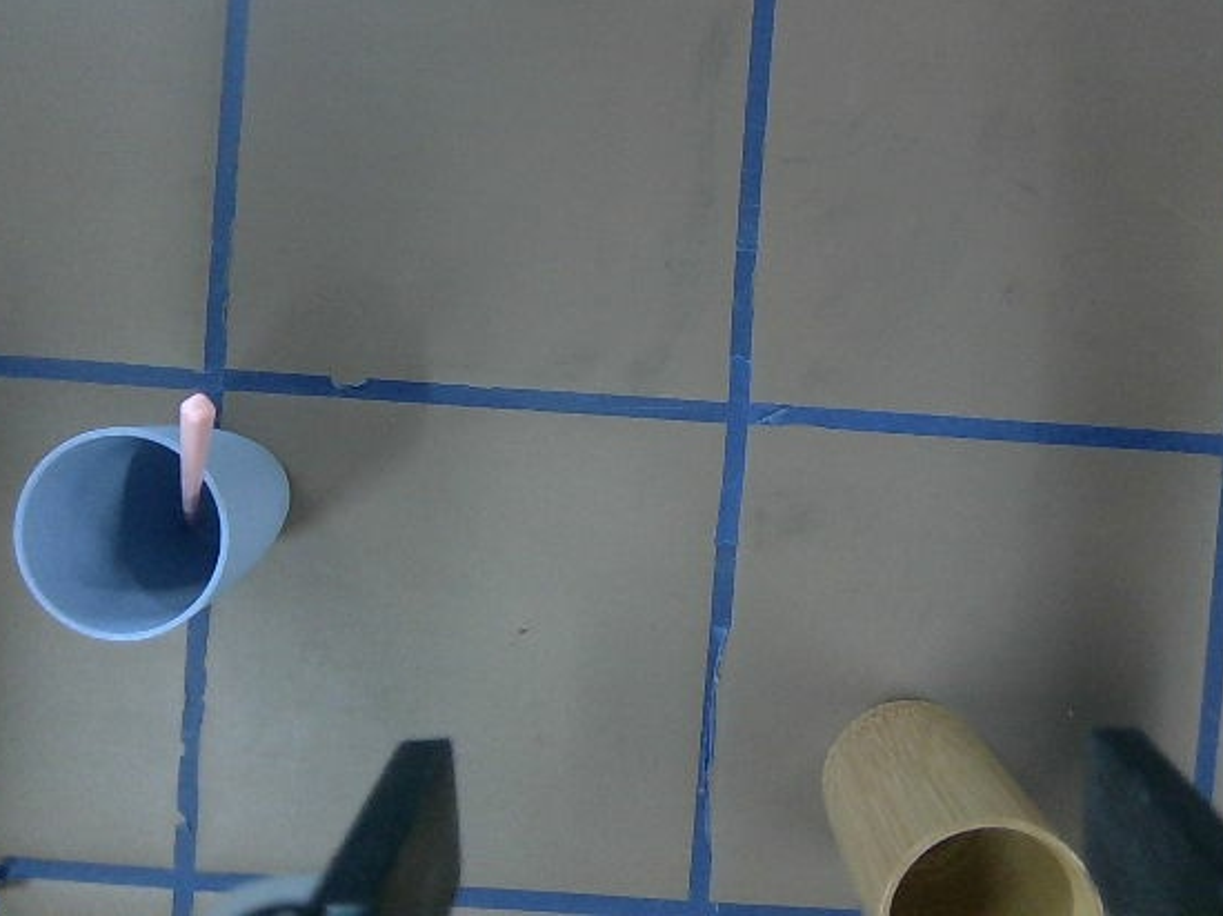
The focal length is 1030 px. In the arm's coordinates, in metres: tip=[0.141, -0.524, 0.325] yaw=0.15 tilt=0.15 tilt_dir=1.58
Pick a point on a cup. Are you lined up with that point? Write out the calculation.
Cup: pixel (127, 539)
Spot straight below the gripper: (702, 530)
Offset right in the image ≈ -0.246 m
Offset up in the image ≈ 0.006 m
Image right, in the arm's axes = (cos(yaw), sin(yaw)) = (cos(0.15), sin(0.15)) = (0.989, 0.149)
Image up, in the arm's axes = (-sin(yaw), cos(yaw)) = (-0.149, 0.989)
Move = offset right * image right + offset up * image up = -0.246 * (0.989, 0.149) + 0.006 * (-0.149, 0.989) = (-0.244, -0.031) m
New position = tip + move = (0.141, -0.524) + (-0.244, -0.031) = (-0.103, -0.555) m
Length of the move = sqrt((-0.244)^2 + (-0.031)^2) = 0.246 m
Lined up (within 0.02 m)? 0.246 >= 0.02, so no
